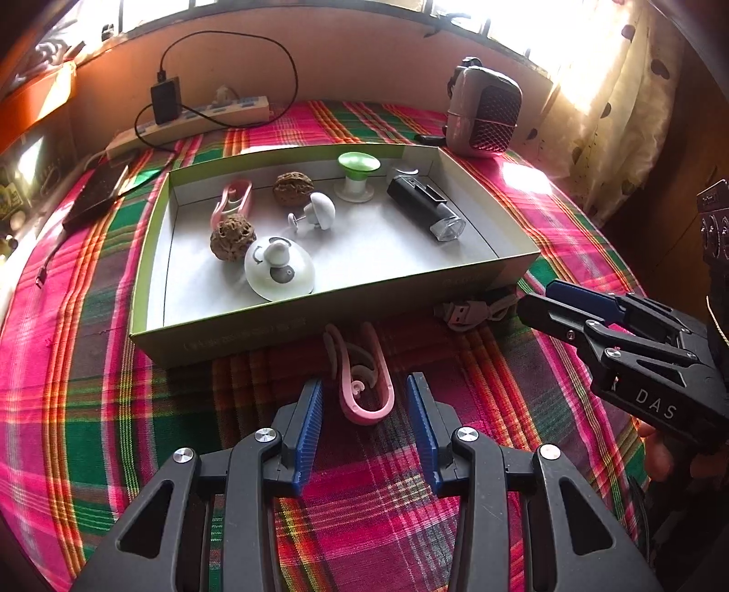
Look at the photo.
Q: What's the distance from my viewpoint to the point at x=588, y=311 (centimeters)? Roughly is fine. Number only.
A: 14
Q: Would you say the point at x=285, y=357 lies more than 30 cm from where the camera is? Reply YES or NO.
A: NO
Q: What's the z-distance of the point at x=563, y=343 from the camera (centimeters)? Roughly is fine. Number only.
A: 17
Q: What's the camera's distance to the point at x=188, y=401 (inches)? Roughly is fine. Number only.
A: 4
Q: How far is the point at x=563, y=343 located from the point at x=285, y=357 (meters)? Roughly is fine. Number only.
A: 0.19
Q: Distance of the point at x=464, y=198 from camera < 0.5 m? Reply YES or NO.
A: YES
